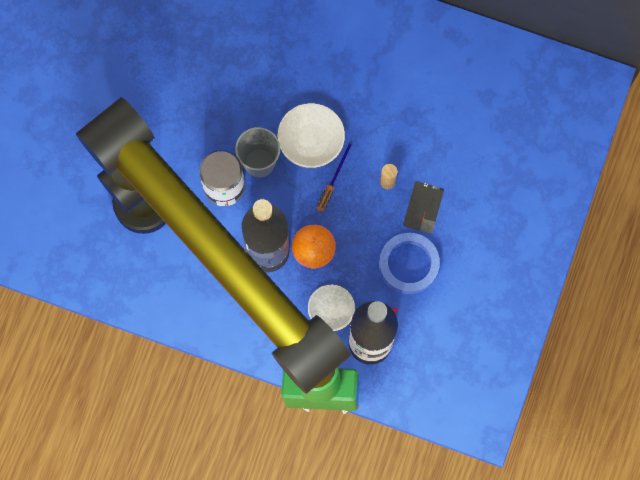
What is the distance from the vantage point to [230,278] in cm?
225.9

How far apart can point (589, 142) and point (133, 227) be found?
827 mm

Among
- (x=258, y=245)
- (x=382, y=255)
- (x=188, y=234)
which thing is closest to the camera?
(x=188, y=234)

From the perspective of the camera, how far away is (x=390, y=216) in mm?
2709

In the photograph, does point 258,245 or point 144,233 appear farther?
point 144,233

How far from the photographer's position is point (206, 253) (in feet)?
7.423

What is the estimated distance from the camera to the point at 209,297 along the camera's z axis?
267.4 centimetres

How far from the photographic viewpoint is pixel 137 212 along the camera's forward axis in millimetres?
2638

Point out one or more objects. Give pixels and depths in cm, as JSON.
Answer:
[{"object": "can", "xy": [222, 177], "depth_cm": 261.0}, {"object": "cylinder", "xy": [388, 176], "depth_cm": 265.5}]

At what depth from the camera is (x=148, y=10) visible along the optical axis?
2796 millimetres

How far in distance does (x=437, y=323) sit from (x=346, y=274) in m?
0.181

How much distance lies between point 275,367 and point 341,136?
1.396 feet

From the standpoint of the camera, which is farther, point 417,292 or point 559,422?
point 559,422

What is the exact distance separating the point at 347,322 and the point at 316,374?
404 mm

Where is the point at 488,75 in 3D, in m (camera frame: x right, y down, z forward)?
(0.305, -0.298, 2.771)

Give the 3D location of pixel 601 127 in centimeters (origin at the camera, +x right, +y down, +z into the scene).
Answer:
(50.6, -20.2, 274.9)

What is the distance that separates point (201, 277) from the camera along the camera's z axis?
2682 mm

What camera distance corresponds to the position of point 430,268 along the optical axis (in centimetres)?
266.3
